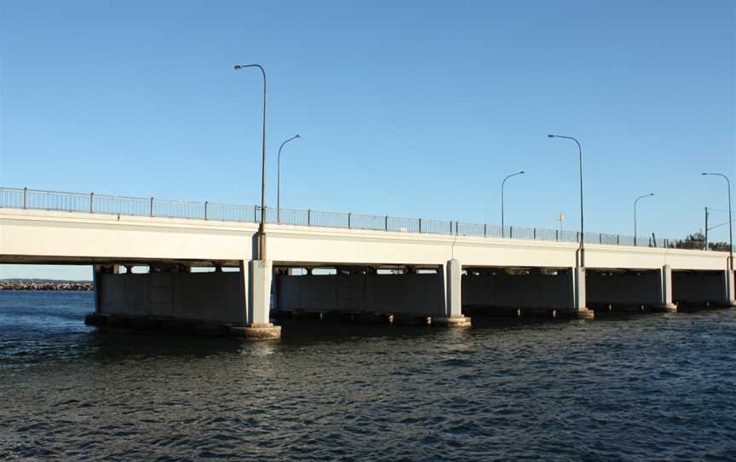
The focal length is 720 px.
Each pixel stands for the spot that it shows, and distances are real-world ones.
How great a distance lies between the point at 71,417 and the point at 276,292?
5032 centimetres

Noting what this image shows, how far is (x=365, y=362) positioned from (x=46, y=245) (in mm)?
16576

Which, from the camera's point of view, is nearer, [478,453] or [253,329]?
[478,453]

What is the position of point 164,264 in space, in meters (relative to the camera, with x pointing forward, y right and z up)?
(53.41, -15.05, -2.49)

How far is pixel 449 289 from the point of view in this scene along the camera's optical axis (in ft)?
185

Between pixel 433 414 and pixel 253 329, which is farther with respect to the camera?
pixel 253 329

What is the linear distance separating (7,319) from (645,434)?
2993 inches

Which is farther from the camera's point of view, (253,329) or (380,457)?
(253,329)

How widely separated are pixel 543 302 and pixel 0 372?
52.9 meters

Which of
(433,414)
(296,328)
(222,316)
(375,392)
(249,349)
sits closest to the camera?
(433,414)

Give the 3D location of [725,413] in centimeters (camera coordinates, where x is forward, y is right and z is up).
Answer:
(2262, 1122, -574)

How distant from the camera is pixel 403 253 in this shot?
54062 mm

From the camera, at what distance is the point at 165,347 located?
4091 centimetres

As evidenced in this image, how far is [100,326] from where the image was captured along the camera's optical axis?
59.4m

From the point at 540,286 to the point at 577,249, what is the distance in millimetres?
5300

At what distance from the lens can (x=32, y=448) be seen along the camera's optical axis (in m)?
17.5

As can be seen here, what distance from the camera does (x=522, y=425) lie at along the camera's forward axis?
2045cm

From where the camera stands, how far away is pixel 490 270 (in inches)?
3086

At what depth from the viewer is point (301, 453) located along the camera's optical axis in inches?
683

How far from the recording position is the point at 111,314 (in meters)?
58.8

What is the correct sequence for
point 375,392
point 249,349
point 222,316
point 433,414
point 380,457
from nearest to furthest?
1. point 380,457
2. point 433,414
3. point 375,392
4. point 249,349
5. point 222,316

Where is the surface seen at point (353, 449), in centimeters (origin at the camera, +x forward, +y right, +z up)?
(1762, -36, -534)

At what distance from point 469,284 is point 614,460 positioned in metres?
62.1
